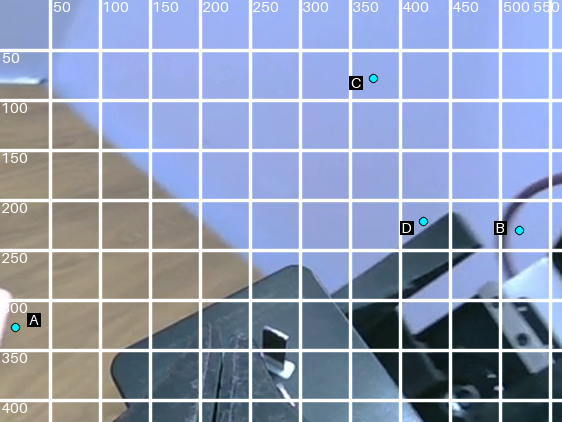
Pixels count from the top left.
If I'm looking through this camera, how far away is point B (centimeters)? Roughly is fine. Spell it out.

Seventy-two centimetres

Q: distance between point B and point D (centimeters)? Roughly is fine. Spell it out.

Eleven centimetres

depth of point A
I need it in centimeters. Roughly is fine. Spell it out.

Forty-nine centimetres

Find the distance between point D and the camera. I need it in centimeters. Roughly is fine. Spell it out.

Seventy-six centimetres

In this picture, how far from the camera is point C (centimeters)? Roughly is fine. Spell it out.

Seventy-six centimetres

